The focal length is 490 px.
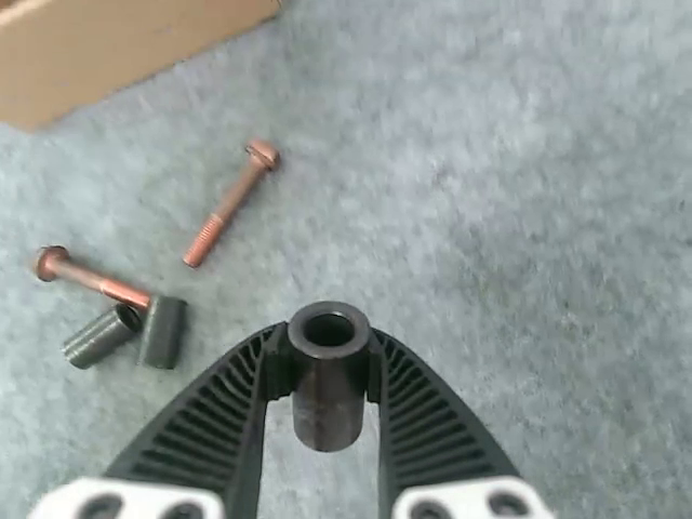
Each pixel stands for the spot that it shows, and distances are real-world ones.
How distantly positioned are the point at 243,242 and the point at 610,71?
0.649ft

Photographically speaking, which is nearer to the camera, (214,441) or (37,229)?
(214,441)

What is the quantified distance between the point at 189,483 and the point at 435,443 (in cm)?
4.2

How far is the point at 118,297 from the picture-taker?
0.829ft

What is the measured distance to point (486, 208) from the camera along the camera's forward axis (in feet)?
0.752

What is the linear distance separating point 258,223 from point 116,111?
127mm

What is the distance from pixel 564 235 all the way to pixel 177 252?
19.3 centimetres

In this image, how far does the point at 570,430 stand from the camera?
0.196m

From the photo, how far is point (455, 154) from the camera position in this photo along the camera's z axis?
240 millimetres

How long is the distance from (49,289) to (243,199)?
4.84 inches

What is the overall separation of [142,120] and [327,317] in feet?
0.758

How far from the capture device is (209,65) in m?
0.292

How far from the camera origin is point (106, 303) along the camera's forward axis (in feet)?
0.860

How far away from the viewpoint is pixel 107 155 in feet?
0.955

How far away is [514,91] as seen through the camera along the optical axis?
242 millimetres

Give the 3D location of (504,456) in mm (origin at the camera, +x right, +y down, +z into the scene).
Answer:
(26, 34, 85)

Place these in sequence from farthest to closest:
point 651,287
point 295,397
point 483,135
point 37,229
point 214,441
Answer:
point 37,229
point 483,135
point 651,287
point 295,397
point 214,441

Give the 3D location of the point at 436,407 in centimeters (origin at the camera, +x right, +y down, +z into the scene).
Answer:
(1.6, 3.0, 9.9)

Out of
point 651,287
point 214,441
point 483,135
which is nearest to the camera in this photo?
point 214,441

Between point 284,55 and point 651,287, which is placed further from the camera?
point 284,55

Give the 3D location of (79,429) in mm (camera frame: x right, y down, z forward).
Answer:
(-139, 85, 245)

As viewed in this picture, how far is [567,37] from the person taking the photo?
24.3 centimetres

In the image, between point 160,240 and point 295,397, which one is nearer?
point 295,397
